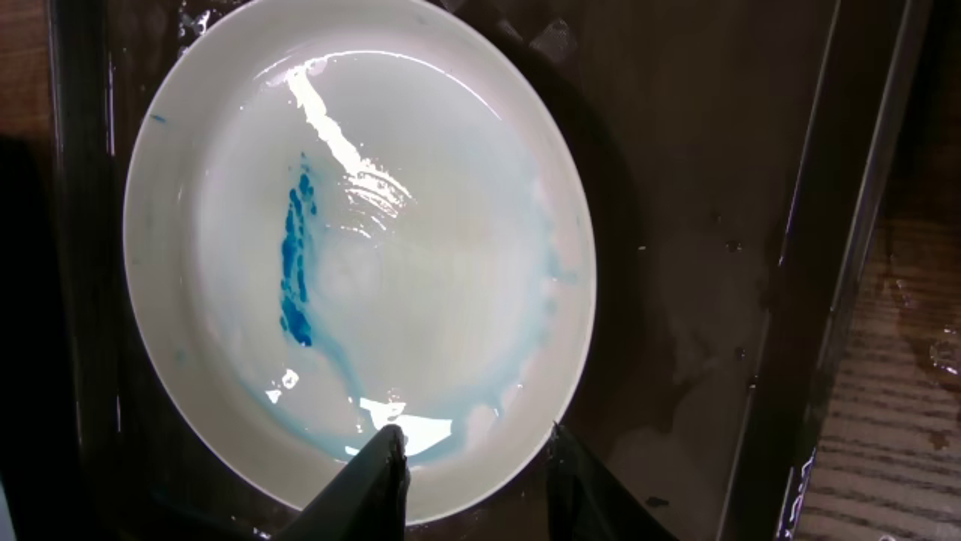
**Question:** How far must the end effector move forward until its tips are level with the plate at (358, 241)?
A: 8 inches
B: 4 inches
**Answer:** B

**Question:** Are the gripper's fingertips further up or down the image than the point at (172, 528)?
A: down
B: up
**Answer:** B

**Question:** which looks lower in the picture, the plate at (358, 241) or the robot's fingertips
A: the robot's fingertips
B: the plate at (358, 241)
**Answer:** A

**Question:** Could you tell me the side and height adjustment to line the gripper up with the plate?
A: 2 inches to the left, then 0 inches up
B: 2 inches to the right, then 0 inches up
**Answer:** A

